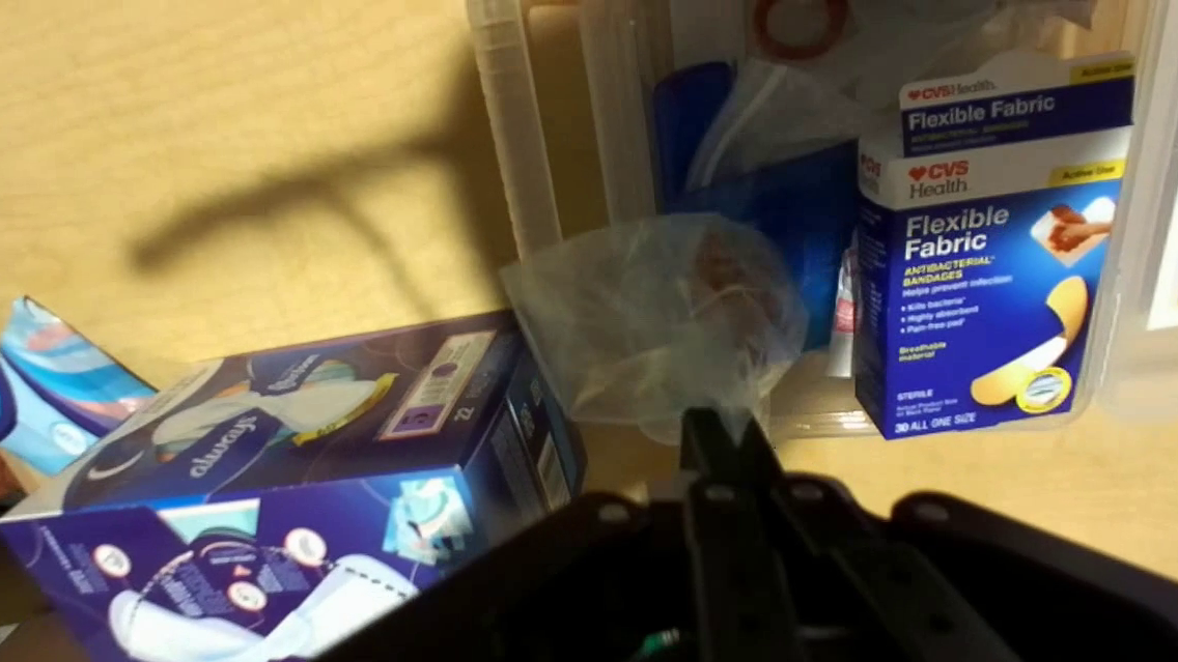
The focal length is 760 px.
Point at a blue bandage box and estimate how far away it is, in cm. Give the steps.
Position in the image: (985, 281)
Opposite edges: (989, 428), (997, 56)
Span in the image = sqrt((997 - 989)^2 + (428 - 56)^2) = 372 px
Actual span ≈ 13.3 cm
Distance from the camera = focal length * actual span / span in the image = 760 * 13.3 / 372 = 27.2 cm
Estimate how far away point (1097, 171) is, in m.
0.242
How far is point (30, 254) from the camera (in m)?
0.389
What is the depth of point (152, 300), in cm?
39.2
